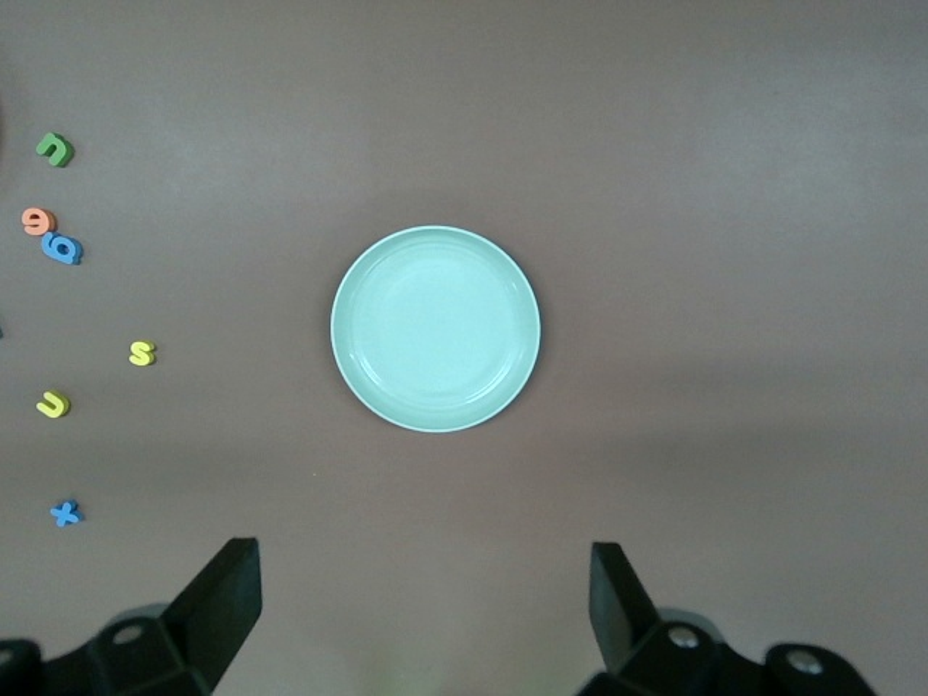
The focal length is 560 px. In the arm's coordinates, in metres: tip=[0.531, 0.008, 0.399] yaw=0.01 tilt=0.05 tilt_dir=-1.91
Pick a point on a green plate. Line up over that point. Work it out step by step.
Green plate: pixel (437, 328)
Where the gripper would land: (459, 344)
Offset right in the picture ≈ -0.023 m
Offset up in the picture ≈ 0.016 m
Picture right, in the arm's axes = (cos(yaw), sin(yaw)) = (cos(0.01), sin(0.01)) = (1.000, 0.010)
Picture up, in the arm's axes = (-sin(yaw), cos(yaw)) = (-0.010, 1.000)
Move = offset right · picture right + offset up · picture up = -0.023 · (1.000, 0.010) + 0.016 · (-0.010, 1.000) = (-0.023, 0.016) m
Target = tip + move = (0.531, 0.008) + (-0.023, 0.016) = (0.508, 0.024) m
Distance to move = √((-0.023)² + 0.016²) = 0.028 m
Lined up already (within 0.02 m)? 0.028 ≥ 0.02, so no
